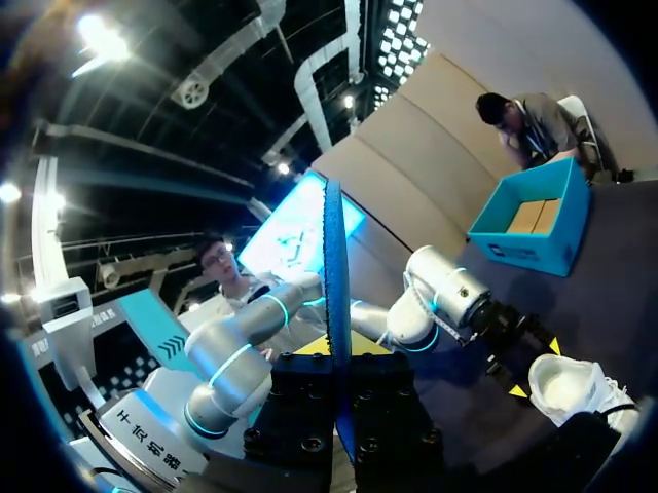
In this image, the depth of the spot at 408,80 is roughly 187 cm.
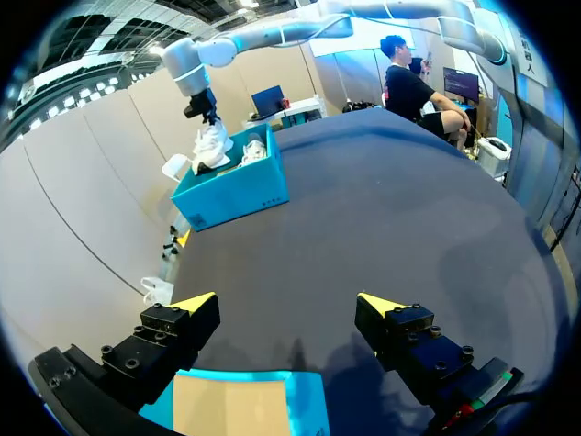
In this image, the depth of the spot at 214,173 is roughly 78 cm.
